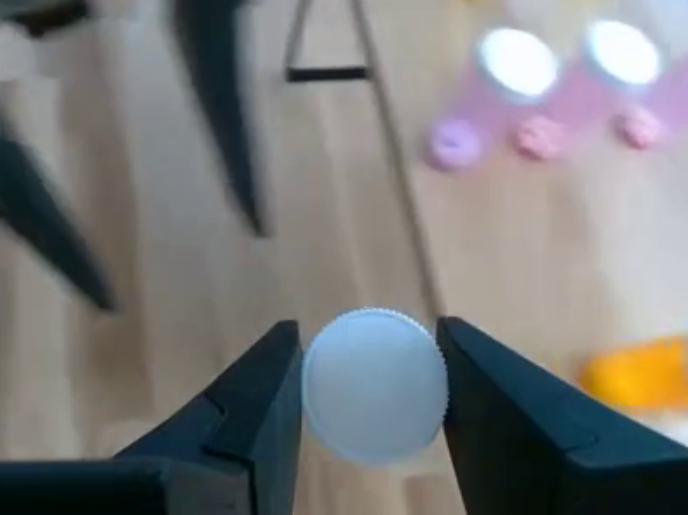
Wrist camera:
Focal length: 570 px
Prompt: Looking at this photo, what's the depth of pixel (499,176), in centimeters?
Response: 24.7 centimeters

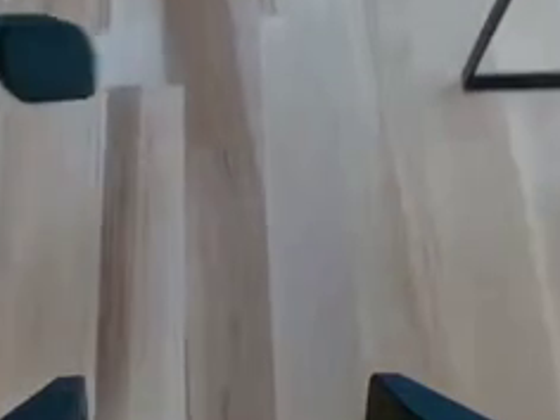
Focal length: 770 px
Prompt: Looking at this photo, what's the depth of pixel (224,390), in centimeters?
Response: 36.7 centimeters

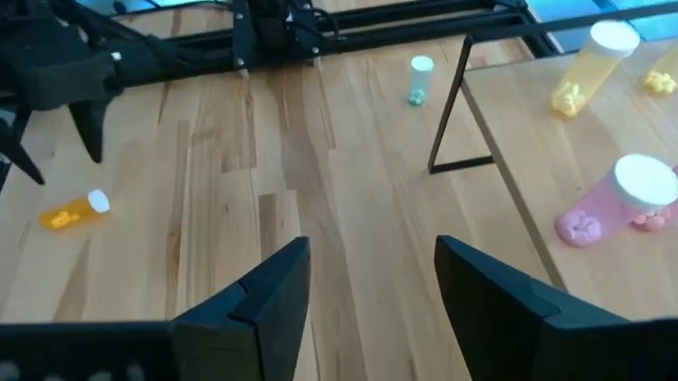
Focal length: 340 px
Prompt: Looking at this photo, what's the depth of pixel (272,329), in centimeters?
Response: 6.7 centimeters

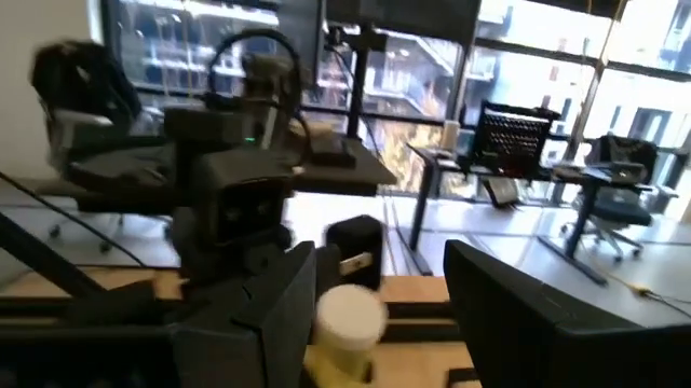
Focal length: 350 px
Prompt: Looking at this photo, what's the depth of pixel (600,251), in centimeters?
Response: 312.6 centimeters

